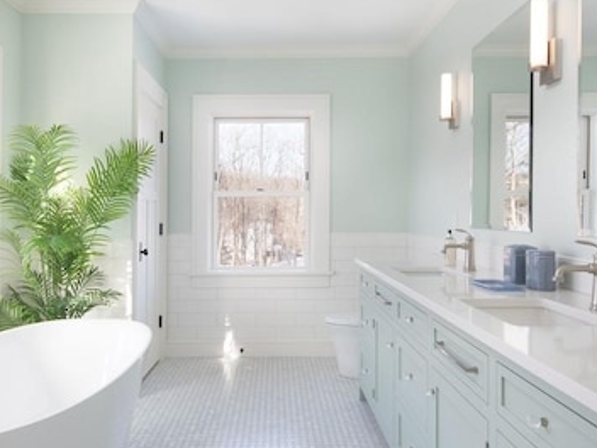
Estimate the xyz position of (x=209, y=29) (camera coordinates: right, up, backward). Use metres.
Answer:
(-0.68, 1.48, -4.07)

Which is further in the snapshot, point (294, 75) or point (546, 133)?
point (294, 75)

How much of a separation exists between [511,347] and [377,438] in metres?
1.96

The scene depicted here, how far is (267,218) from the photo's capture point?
4746 millimetres

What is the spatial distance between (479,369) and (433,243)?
252cm

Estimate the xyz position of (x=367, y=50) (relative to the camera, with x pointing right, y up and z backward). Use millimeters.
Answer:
(560, 1466, -4681)

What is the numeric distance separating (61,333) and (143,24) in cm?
229

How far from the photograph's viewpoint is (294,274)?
15.4 ft

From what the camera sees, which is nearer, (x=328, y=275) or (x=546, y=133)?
(x=546, y=133)

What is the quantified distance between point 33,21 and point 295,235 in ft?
8.65

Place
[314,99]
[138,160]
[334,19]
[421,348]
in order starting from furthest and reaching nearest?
[314,99] → [334,19] → [138,160] → [421,348]

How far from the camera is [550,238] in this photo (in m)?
2.44

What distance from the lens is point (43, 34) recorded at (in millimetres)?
3455

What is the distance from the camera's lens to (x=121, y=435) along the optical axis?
2070 mm

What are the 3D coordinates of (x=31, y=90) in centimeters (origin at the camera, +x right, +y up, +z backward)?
(-180, 90, -345)

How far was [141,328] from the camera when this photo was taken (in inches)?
105

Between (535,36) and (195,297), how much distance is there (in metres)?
3.23

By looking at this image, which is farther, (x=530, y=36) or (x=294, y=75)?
(x=294, y=75)

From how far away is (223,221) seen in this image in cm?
470

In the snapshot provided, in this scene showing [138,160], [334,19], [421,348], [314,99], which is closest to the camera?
[421,348]

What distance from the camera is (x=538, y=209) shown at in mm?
2550

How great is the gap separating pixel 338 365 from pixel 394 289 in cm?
189

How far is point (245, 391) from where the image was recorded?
12.4 feet
